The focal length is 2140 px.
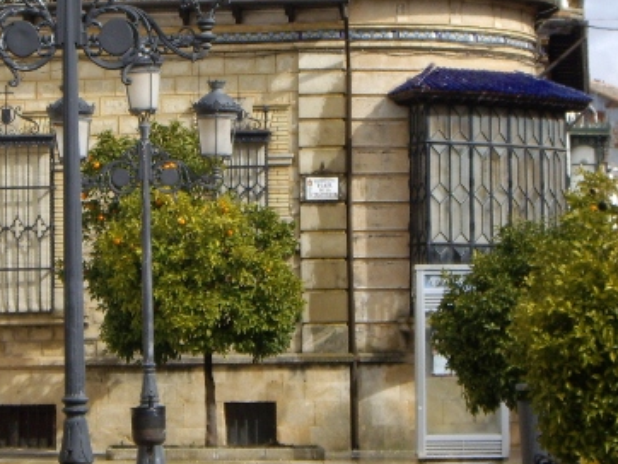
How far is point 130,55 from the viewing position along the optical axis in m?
13.5

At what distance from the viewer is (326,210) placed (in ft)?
99.0

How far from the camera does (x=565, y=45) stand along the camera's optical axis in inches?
1517

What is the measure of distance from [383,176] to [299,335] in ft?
8.25

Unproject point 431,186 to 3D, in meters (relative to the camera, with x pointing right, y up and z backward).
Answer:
(1.67, 0.62, -29.47)

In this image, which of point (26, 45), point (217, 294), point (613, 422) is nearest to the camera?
point (26, 45)

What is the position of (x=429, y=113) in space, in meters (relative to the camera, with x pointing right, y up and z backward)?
(1.66, 1.64, -29.54)

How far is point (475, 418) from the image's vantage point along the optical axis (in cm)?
2729

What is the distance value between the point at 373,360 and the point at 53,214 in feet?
16.4

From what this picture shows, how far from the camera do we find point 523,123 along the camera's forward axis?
30.1m

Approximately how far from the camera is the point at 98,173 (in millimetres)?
27371

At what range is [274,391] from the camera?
3006cm

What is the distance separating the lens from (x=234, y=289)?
27.5m

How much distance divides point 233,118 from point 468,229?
25.7 feet

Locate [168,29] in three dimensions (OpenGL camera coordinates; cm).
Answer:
(-205, 294, -3103)

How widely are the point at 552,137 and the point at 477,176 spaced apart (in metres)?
1.47

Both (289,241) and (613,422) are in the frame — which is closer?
(613,422)

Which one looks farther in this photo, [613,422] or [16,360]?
[16,360]

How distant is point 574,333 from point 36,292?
15.6m

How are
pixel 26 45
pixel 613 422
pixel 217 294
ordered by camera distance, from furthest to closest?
pixel 217 294 → pixel 613 422 → pixel 26 45

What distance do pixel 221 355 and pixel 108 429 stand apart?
6.44ft

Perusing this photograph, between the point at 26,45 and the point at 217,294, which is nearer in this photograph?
the point at 26,45

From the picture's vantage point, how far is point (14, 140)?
99.7ft
